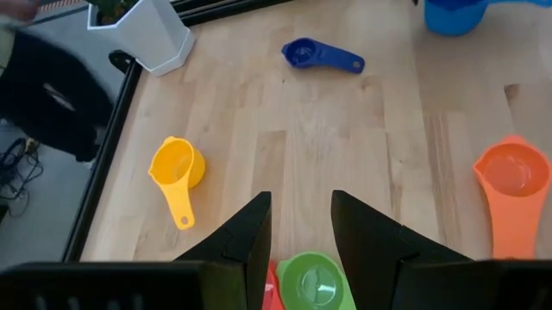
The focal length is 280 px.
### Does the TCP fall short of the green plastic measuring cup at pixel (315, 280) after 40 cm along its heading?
no

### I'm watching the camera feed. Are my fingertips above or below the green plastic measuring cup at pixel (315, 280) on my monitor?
above

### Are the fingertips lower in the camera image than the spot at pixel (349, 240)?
no

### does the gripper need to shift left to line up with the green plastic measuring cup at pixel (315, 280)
no

